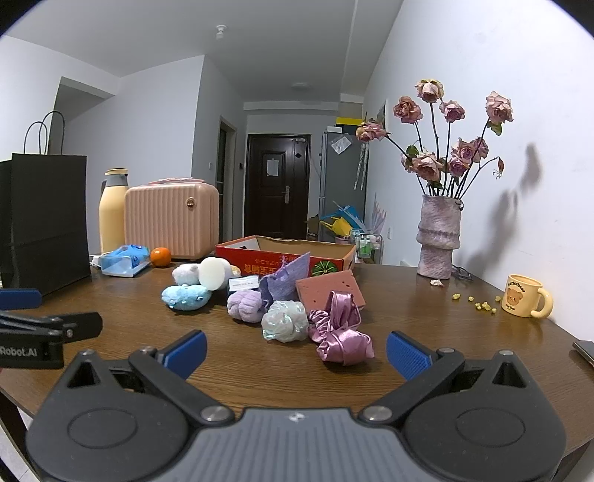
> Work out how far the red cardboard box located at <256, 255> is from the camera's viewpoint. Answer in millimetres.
around 654 millimetres
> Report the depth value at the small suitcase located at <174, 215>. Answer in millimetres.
around 760 millimetres
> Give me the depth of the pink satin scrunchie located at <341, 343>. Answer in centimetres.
around 30.6 centimetres
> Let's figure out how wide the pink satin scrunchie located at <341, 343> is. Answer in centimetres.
around 7.3 centimetres
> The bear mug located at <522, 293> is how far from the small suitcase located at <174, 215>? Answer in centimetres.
around 93.9 centimetres
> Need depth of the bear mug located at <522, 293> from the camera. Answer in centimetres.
around 45.4 centimetres
